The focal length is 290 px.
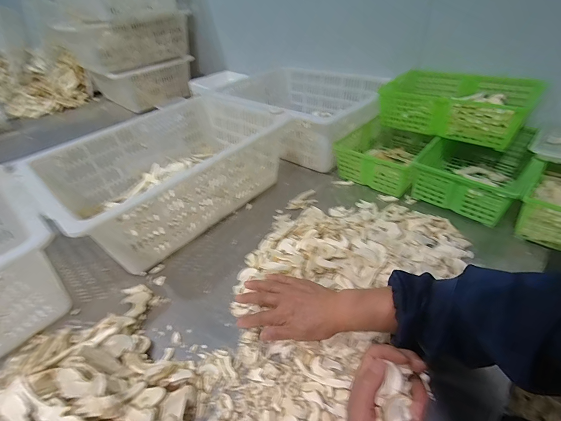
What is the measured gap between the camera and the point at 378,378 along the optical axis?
1.019 ft

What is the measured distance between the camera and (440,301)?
0.386 metres

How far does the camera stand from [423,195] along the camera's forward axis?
27.67 inches

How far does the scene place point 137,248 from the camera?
0.584 metres

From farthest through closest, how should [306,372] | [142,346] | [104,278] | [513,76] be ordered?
[513,76] > [104,278] > [142,346] > [306,372]

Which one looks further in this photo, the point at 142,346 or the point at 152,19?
the point at 152,19

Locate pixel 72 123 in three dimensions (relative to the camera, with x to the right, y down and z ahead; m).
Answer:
(-1.003, -0.420, 1.419)

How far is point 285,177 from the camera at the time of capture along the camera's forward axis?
85.7 centimetres

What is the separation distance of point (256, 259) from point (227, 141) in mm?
494

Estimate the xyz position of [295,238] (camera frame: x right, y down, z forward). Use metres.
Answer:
(0.034, 0.063, 0.645)

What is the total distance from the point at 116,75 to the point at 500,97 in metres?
1.488

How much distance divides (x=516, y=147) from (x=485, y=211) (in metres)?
0.318

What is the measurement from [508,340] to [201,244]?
0.574 m

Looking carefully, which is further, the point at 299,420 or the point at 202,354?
the point at 202,354

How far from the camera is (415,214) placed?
675 millimetres

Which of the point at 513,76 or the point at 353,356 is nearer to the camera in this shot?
the point at 353,356

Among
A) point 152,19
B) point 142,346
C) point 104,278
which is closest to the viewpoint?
point 142,346

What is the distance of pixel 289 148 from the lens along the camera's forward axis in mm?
921

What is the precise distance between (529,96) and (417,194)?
0.389 m

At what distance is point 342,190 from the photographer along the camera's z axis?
2.605 feet

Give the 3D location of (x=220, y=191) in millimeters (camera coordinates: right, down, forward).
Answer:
(-143, -45, 691)

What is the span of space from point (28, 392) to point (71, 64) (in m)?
1.993

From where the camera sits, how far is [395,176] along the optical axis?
70.6cm
